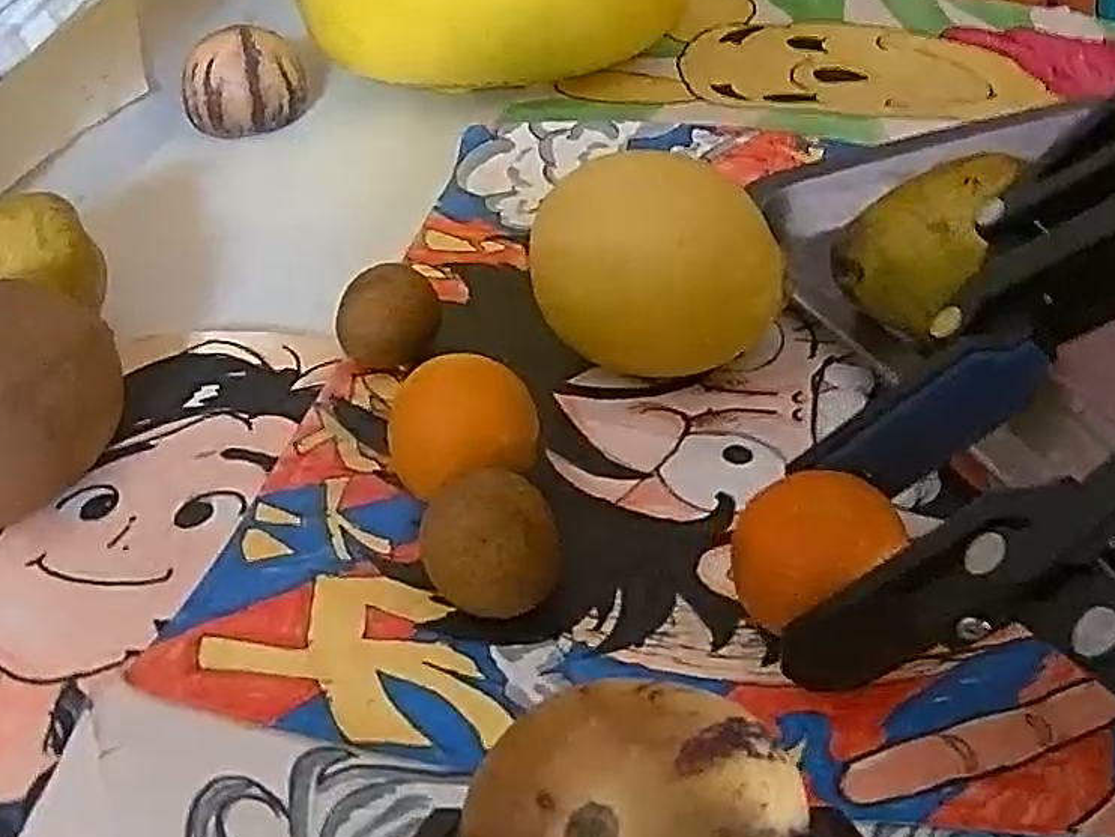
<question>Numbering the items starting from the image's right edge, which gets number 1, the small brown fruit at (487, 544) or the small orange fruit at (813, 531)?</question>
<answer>the small orange fruit</answer>
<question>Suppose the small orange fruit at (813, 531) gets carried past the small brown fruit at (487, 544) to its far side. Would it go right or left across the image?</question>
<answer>left</answer>
